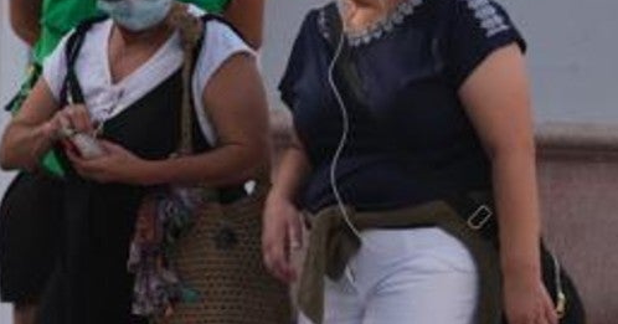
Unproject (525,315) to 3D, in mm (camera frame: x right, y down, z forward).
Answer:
(427, 304, 13172)

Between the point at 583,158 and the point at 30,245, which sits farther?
the point at 583,158

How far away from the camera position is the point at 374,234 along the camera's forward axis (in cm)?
1344

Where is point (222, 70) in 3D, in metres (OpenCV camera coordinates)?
(-0.19, -0.20, 14.51)

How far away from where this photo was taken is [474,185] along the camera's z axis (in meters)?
13.5

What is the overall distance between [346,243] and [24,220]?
191 cm

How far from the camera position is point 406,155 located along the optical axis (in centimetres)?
1348

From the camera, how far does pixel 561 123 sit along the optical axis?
20.1 m

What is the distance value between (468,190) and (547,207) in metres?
6.71

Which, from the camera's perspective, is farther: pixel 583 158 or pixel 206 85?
pixel 583 158

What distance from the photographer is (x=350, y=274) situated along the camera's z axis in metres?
13.5

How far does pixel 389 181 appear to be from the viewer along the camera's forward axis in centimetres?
1347

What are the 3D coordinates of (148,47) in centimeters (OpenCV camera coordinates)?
(-35, -25, 1465)

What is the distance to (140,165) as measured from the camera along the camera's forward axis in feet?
47.0

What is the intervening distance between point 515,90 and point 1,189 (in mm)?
7517

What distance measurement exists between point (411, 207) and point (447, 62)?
303 millimetres

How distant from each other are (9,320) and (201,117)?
20.2 feet

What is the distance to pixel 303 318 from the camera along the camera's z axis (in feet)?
45.1

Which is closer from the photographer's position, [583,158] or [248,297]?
[248,297]

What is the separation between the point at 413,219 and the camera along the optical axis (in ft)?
43.9

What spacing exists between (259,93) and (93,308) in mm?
599
